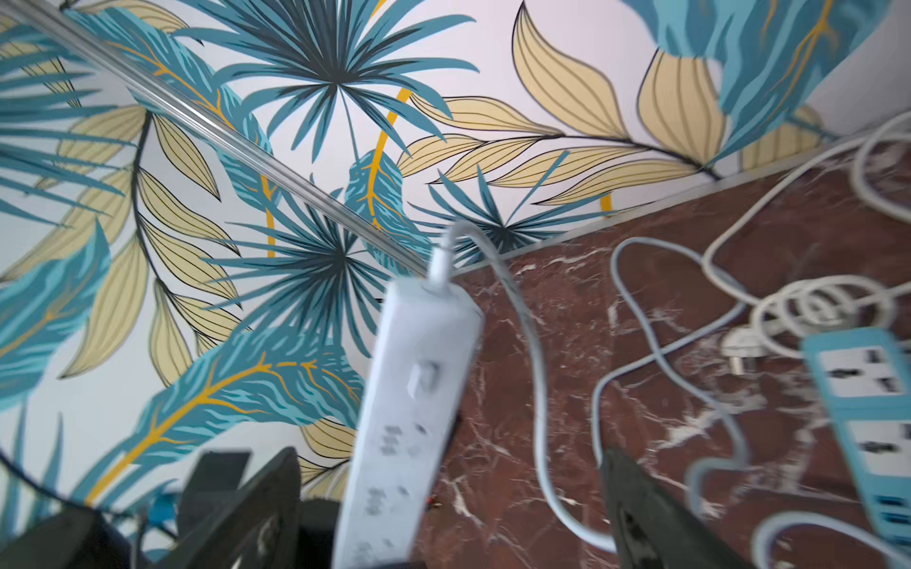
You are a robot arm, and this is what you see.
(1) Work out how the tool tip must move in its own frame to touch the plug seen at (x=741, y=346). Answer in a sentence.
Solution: You'd move 0.301 m to the right, 0.117 m down and 0.205 m forward.
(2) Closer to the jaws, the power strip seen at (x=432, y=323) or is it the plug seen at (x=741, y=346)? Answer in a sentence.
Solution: Of the power strip seen at (x=432, y=323) and the plug seen at (x=741, y=346), the one with less distance to the fingertips is the power strip.
